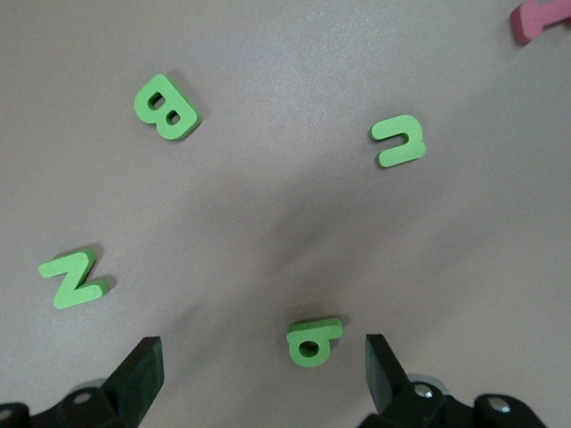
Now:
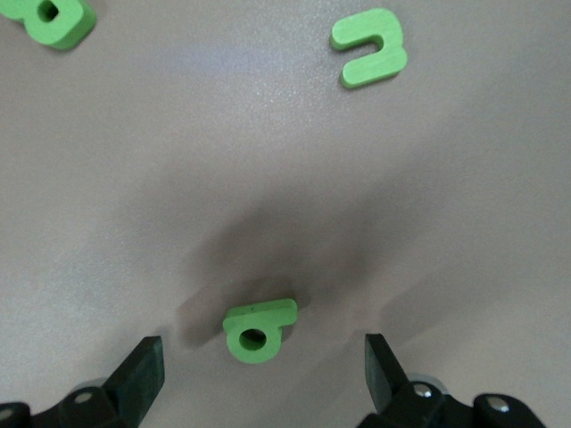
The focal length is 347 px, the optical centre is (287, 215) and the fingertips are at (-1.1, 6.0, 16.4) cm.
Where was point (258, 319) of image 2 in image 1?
[313, 334]
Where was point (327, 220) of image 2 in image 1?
[365, 260]
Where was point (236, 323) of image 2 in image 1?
[297, 336]
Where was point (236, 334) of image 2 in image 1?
[296, 345]
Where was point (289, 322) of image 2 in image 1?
[336, 336]
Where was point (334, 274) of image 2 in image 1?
[371, 300]
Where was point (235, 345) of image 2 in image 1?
[295, 353]
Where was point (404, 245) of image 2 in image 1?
[424, 279]
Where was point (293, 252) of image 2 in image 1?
[339, 283]
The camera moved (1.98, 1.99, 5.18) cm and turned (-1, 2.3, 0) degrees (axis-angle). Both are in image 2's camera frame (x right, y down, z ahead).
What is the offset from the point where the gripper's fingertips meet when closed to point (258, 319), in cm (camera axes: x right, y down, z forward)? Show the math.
Same point in image 1: (313, 334)
Lens distortion: small
Corrected for the turn = (313, 334) rotated by (1, -2.3, 0) degrees = (299, 327)
Parallax in x = 299 - 258 = 41 px
Pixels from centre = 299 - 287 = 12 px
Depth = (focal length * move right - pixels from centre * move ahead) / parallax = (347 * 1.98 - 12 * 5.18) / 41 = (687.06 - 62.16) / 41 = 624.9 / 41 = 15.2 cm
Right of the camera = (x - centre x) * depth / focal length = (258 - 287) * 15.2 / 347 = -1.3 cm
Down from the camera = (y - centre y) * depth / focal length = (319 - 215) * 15.2 / 347 = 4.6 cm
Offset = (right, down, depth) - fingertips = (-1.3, 4.6, 15.2) - (-1.1, 6.0, 16.4) = (-0.2, -1.4, -1.2) cm
Would the fingertips close on that exact spot? maybe
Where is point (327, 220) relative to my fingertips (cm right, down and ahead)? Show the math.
Same point in image 1: (365, 260)
Lens distortion: small
Corrected for the turn = (365, 260) rotated by (1, -2.3, 0) degrees = (350, 254)
Parallax in y = 254 - 220 = 34 px
Pixels from centre = 254 - 215 = 39 px
Depth = (focal length * move down - pixels from centre * move ahead) / parallax = (347 * 1.99 - 39 * 5.18) / 34 = (690.53 - 202.02) / 34 = 488.51 / 34 = 14.4 cm
Right of the camera = (x - centre x) * depth / focal length = (327 - 287) * 14.4 / 347 = 1.7 cm
Down from the camera = (y - centre y) * depth / focal length = (220 - 215) * 14.4 / 347 = 0.2 cm
Offset = (right, down, depth) - fingertips = (1.7, 0.2, 14.4) - (-1.1, 6.0, 16.4) = (2.8, -5.8, -2.0) cm
Would the fingertips close on that exact spot? no
